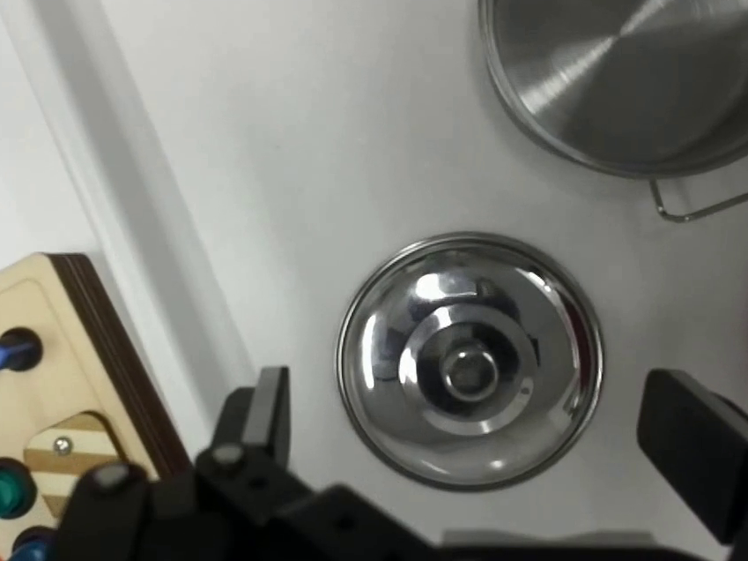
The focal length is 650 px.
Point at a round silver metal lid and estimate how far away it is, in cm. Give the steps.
Location: (470, 338)
Edge pixels: (377, 270), (561, 454)
Apparent span = sqrt((561 - 377)^2 + (454 - 270)^2) = 260 px
Physical span: about 9.3 cm
Distance from the camera = focal length * physical span / apparent span = 650 * 9.3 / 260 = 23.3 cm
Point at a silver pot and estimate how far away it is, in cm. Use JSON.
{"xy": [655, 86], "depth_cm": 21.3}
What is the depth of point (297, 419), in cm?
24.4
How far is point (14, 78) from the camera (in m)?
0.25
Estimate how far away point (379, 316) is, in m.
0.23
